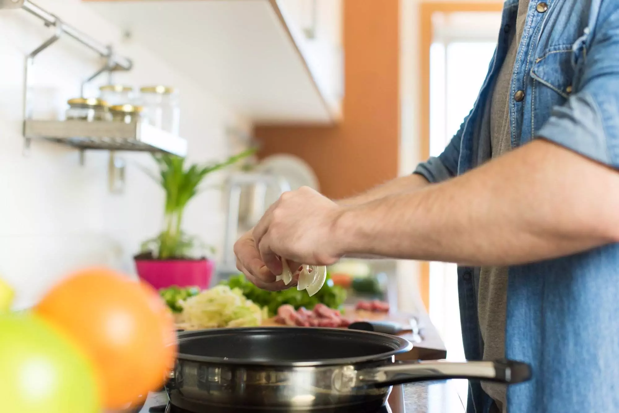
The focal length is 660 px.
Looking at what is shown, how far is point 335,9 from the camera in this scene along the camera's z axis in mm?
2969

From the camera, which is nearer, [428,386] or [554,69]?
[554,69]

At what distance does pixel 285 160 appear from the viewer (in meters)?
3.18

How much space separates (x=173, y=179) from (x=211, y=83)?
630 millimetres

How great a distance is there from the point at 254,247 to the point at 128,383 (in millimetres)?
509

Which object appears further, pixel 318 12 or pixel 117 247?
pixel 318 12

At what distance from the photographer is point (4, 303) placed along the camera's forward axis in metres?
0.37

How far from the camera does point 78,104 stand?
3.80 ft

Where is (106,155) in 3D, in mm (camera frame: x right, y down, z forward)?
(-466, -117, 1506)

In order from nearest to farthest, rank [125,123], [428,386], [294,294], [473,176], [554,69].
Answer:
[473,176]
[554,69]
[428,386]
[125,123]
[294,294]

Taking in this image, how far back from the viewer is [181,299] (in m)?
1.29

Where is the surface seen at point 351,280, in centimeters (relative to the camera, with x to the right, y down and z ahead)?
(15, 26, 231)

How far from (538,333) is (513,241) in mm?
201

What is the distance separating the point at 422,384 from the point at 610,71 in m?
0.53

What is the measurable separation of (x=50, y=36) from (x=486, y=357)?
944 mm

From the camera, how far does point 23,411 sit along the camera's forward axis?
0.26 meters

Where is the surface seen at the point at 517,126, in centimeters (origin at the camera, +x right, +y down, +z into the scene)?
(24, -9, 76)

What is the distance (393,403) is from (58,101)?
0.87m

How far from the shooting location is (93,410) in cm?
31

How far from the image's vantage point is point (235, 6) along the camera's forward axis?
1.31 meters

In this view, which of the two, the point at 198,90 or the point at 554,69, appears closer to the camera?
the point at 554,69

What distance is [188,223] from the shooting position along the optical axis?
223cm

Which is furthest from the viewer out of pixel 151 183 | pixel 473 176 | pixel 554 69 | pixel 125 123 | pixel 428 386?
pixel 151 183
